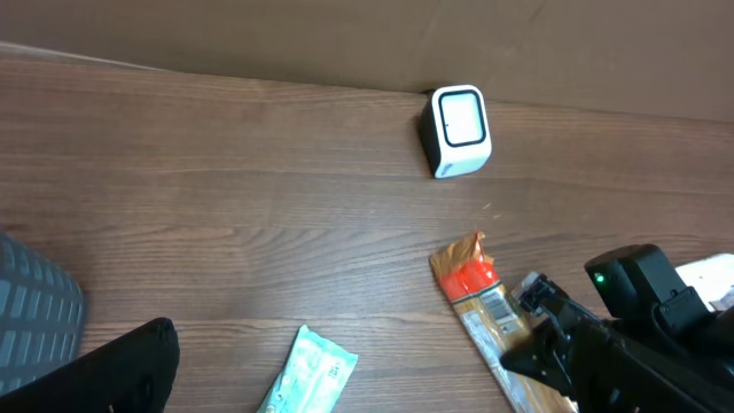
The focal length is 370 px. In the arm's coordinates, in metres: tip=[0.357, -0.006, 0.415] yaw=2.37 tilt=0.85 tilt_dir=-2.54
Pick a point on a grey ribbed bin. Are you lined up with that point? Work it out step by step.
Grey ribbed bin: pixel (41, 297)
Spot straight below the gripper: (295, 350)
Error right in the picture ≈ -0.241 m
Error up in the picture ≈ 0.042 m
Picture right, in the arm's axes = (cos(yaw), sin(yaw)) = (cos(2.37), sin(2.37)) = (-0.717, 0.697)
Picture up, in the arm's axes = (-sin(yaw), cos(yaw)) = (-0.697, -0.717)
Move = error right × picture right + error up × picture up = -0.241 × (-0.717, 0.697) + 0.042 × (-0.697, -0.717) = (0.144, -0.198) m
Goal = tip + move = (0.357, -0.006) + (0.144, -0.198) = (0.501, -0.204) m
Length of the move = √(0.144² + (-0.198)²) = 0.245 m
Lined up (within 0.02 m)? 0.245 ≥ 0.02, so no
